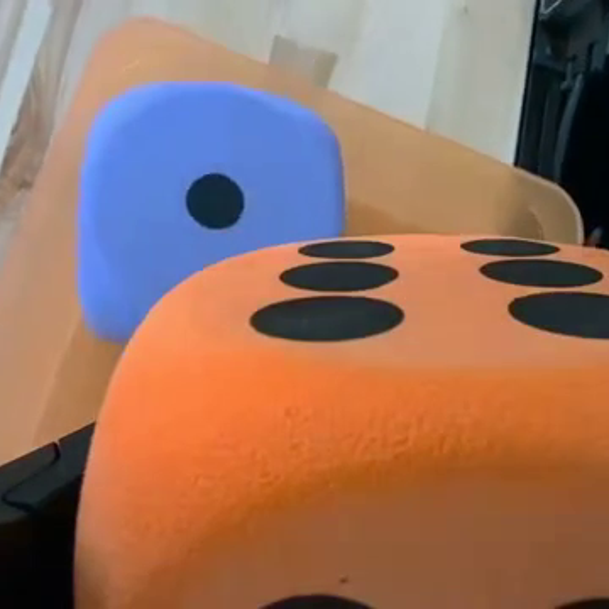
In which vertical direction within the image would the gripper move toward the purple die at (212, 202)?
A: down
B: up
Answer: B: up
How should the orange die at (467, 422) be displaced, using the camera's left/right, up/down and forward/back directions, so that it sits where the purple die at (212, 202) is?
A: left by 6.0 centimetres, up by 4.6 centimetres, forward by 11.2 centimetres
B: right by 6.0 centimetres, down by 4.6 centimetres, forward by 11.2 centimetres
C: left by 6.0 centimetres, down by 4.6 centimetres, forward by 11.2 centimetres
D: right by 6.0 centimetres, up by 4.6 centimetres, forward by 11.2 centimetres
Answer: A: left by 6.0 centimetres, up by 4.6 centimetres, forward by 11.2 centimetres
